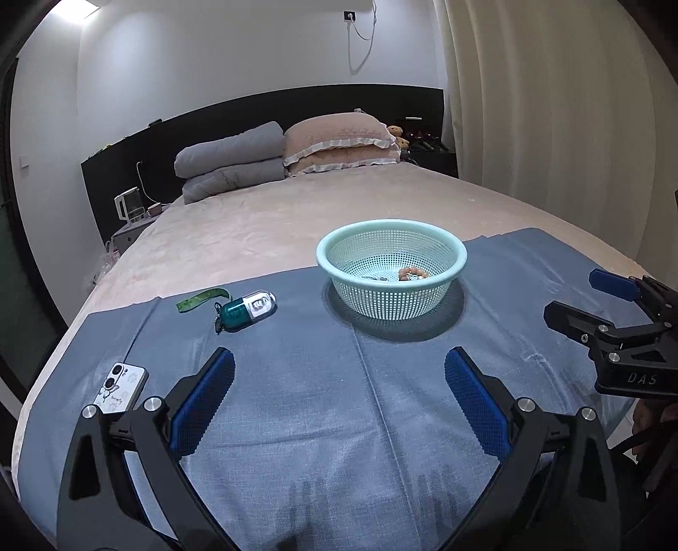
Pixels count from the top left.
The picture puts the spot at (x=525, y=317) at a depth of 290 millimeters.
In this image, the depth of the spot at (x=159, y=96) is roughly 1190 millimeters.
A string stretched from the spot at (x=265, y=432) to the spot at (x=159, y=96) would measure 2100 millimeters.
